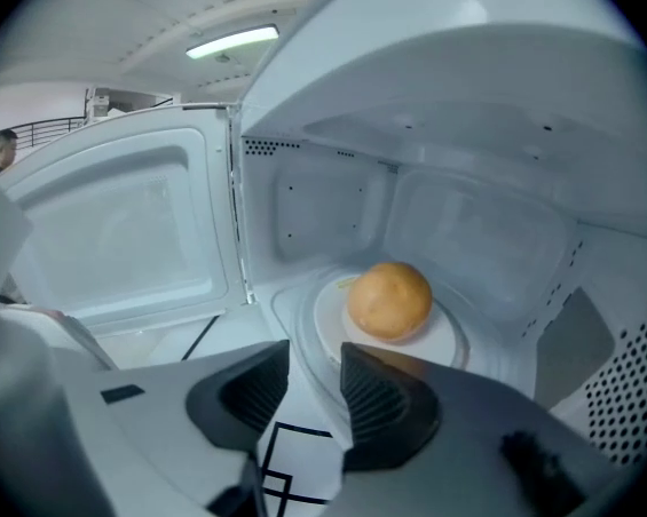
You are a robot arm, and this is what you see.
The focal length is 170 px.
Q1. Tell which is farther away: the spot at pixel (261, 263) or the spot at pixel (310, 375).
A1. the spot at pixel (261, 263)

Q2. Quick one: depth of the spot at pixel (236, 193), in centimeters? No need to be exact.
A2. about 16 cm

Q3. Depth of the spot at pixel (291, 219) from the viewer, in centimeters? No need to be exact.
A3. about 21 cm

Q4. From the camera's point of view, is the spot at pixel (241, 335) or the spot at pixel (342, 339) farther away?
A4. the spot at pixel (241, 335)

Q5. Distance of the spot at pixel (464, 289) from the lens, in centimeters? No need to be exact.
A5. about 22 cm

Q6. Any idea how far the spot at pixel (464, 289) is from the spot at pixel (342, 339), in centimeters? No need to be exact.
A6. about 21 cm

